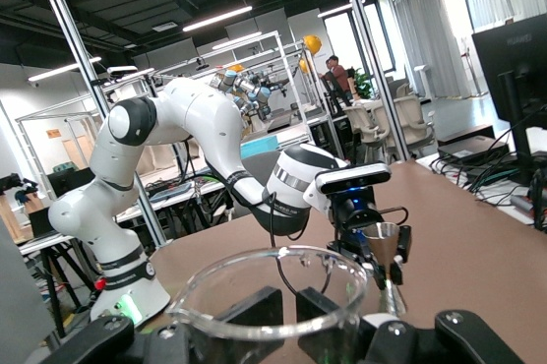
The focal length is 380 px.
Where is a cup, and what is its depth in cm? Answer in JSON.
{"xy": [272, 316], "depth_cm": 13.5}
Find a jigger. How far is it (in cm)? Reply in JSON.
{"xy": [381, 234], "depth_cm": 45.9}
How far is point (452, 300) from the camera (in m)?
0.709
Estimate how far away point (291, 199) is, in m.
0.586
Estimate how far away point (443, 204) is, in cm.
113.7
